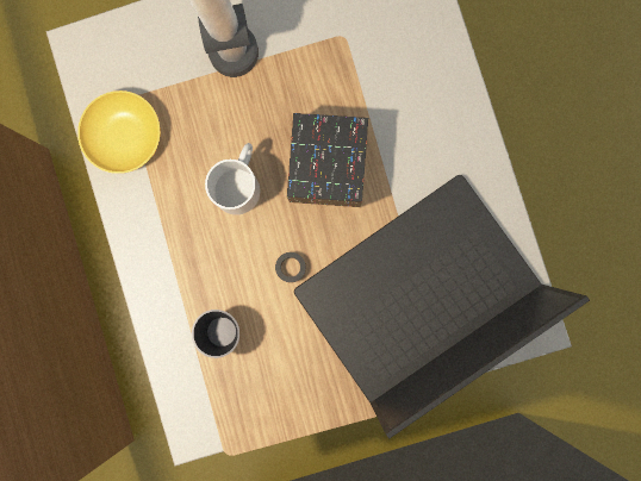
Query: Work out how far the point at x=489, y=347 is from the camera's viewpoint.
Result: 130 cm
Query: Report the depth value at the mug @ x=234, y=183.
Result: 147 cm
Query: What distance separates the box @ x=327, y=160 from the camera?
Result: 138 cm
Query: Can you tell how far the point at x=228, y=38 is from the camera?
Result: 131 cm
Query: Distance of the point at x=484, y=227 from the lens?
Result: 145 cm
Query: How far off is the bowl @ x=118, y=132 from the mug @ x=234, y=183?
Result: 21 cm
